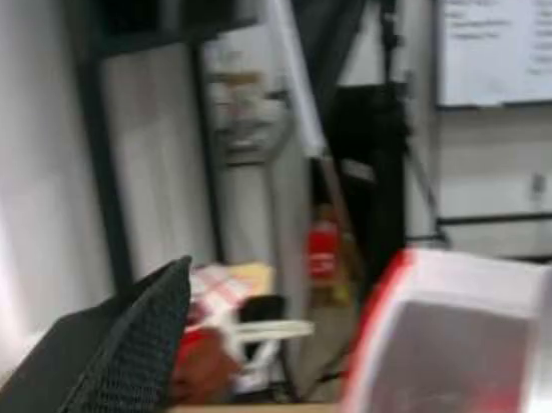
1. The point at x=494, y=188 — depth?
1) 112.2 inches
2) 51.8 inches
1
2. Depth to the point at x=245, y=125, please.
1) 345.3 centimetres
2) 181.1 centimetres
2
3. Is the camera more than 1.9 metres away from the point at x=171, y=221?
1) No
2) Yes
1
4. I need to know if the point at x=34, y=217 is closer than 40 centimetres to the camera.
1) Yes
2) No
2
